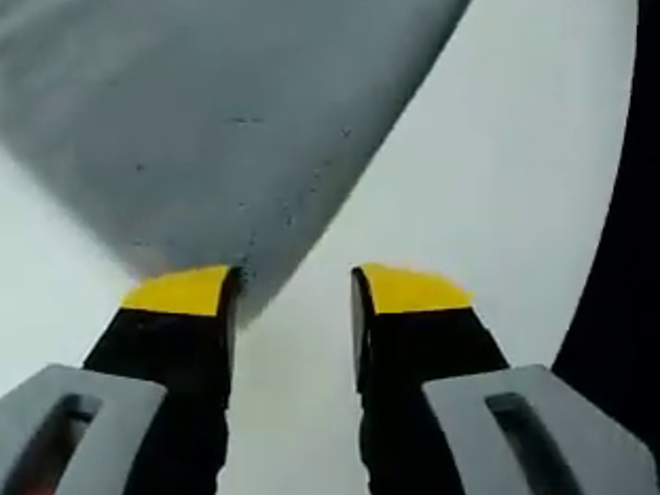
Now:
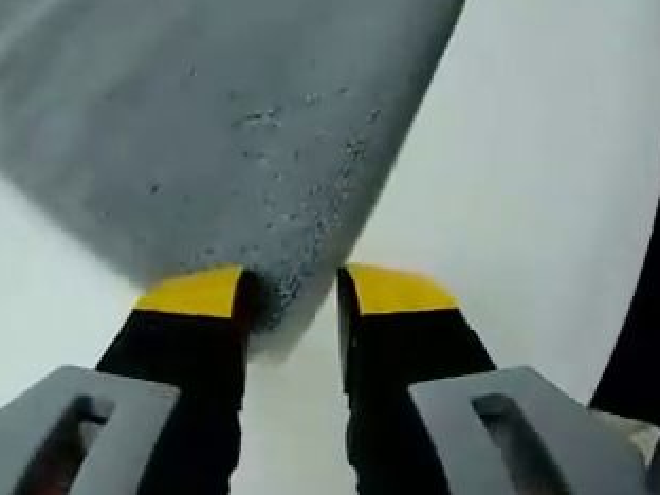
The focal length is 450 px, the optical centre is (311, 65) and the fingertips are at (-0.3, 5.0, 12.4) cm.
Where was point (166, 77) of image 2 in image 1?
[163, 75]
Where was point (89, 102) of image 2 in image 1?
[90, 86]
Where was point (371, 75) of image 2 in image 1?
[348, 101]
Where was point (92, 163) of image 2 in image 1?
[84, 139]
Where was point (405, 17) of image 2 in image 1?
[387, 60]
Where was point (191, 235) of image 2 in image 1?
[171, 213]
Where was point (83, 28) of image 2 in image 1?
[92, 22]
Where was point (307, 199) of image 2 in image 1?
[279, 196]
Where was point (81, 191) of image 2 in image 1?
[71, 162]
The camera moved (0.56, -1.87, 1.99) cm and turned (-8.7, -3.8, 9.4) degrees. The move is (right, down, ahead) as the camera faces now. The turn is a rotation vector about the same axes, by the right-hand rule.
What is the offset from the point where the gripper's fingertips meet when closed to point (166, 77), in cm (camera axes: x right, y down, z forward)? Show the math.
Same point in image 1: (163, 75)
Lens distortion: small
With the camera's turn undone = (163, 75) rotated by (8.7, 3.8, -9.4) degrees = (193, 28)
Parallax in y = 28 - 77 = -49 px
Pixels from centre = 28 - 65 = -37 px
Depth = (focal length * move down - pixels from centre * move ahead) / parallax = (450 * (-1.87) - (-37) * 1.99) / (-49) = (-841.5 - (-73.63)) / (-49) = -767.87 / (-49) = 15.7 cm
Right of the camera = (x - centre x) * depth / focal length = (166 - 311) * 15.7 / 450 = -5.1 cm
Down from the camera = (y - centre y) * depth / focal length = (77 - 65) * 15.7 / 450 = 0.4 cm
From the fingertips = (right, down, depth) - fingertips = (-5.1, 0.4, 15.7) - (-0.3, 5.0, 12.4) = (-4.8, -4.6, 3.3) cm
Would closing now pinch that exact spot? no
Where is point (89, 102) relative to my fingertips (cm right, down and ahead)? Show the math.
Same point in image 1: (90, 86)
Lens distortion: large, but it mostly cancels out here
With the camera's turn undone = (90, 86) rotated by (8.7, 3.8, -9.4) degrees = (127, 51)
Parallax in y = 51 - 102 = -51 px
Pixels from centre = 51 - 65 = -14 px
Depth = (focal length * move down - pixels from centre * move ahead) / parallax = (450 * (-1.87) - (-14) * 1.99) / (-51) = (-841.5 - (-27.86)) / (-51) = -813.64 / (-51) = 16.0 cm
Right of the camera: about -8.6 cm
Down from the camera: about 1.5 cm
From the fingertips = (right, down, depth) - fingertips = (-8.6, 1.5, 16.0) - (-0.3, 5.0, 12.4) = (-8.3, -3.5, 3.6) cm
Would closing now pinch that exact spot? no
